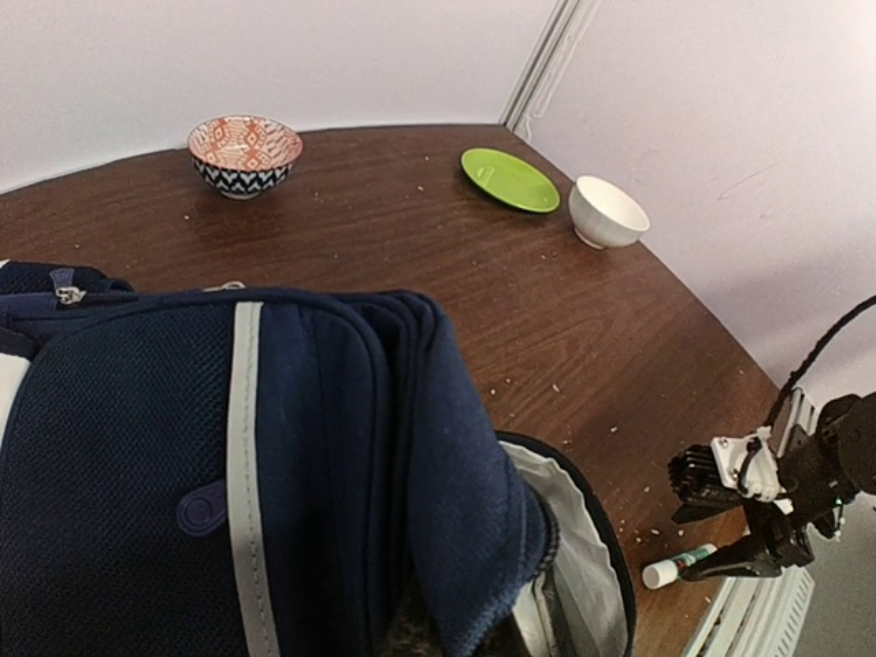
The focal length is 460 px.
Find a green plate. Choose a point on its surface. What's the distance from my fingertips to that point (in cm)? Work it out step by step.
Where the fingertips would meet: pixel (454, 580), depth ≈ 9.3 cm
Green plate: pixel (512, 181), depth ≈ 64.0 cm
Forward = object depth − fingertip depth = 64.0 − 9.3 = 54.7 cm
Right of the fingertips ≈ 9.1 cm
Down from the fingertips ≈ -28.7 cm
Straight-line distance = √(forward² + right² + down²) = √(54.7² + 9.1² + (-28.7)²) = 62.4 cm
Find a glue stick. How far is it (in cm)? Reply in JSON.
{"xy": [661, 574], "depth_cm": 30.0}
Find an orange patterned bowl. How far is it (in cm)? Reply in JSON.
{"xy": [244, 156], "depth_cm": 44.5}
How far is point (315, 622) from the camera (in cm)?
9.6
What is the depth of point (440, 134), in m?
0.681
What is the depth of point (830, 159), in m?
0.472
